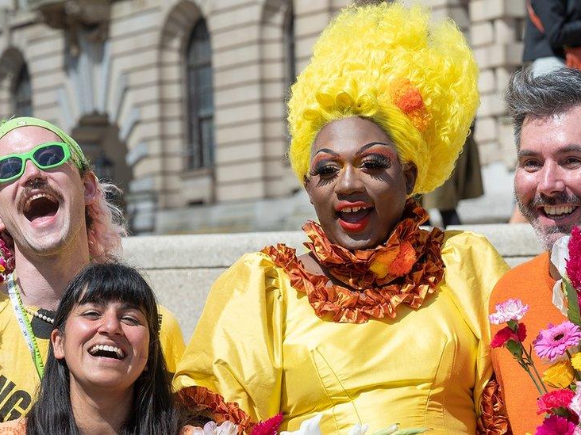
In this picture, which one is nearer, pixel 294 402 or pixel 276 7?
pixel 294 402

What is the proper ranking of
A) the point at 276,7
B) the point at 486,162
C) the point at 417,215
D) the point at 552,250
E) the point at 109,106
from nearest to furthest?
1. the point at 552,250
2. the point at 417,215
3. the point at 486,162
4. the point at 276,7
5. the point at 109,106

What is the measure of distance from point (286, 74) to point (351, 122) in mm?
19815

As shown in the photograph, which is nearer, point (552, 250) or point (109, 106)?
point (552, 250)

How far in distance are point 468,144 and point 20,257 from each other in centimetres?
441

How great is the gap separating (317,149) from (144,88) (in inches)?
906

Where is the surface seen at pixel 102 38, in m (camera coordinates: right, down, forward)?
(-4.69, -4.48, 27.99)

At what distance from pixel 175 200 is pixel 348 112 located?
22305 millimetres

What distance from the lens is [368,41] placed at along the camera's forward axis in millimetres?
3853

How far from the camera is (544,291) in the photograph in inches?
133

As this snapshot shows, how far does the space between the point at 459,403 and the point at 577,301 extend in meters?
0.84

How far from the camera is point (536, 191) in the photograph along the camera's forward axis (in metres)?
3.30

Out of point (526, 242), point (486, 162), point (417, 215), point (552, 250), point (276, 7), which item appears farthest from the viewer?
point (276, 7)

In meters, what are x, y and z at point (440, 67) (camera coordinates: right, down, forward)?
(0.52, -0.52, 3.86)

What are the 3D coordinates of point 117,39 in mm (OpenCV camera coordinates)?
(-4218, -4343, 27262)

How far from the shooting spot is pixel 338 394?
138 inches

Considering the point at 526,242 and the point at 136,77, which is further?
the point at 136,77

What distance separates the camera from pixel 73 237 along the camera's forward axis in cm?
378

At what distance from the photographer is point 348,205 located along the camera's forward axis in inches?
141

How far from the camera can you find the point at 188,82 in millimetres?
25853

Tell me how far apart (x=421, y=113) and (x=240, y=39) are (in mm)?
20099

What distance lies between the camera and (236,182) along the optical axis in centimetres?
2400

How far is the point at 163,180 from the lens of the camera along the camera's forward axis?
25.8m
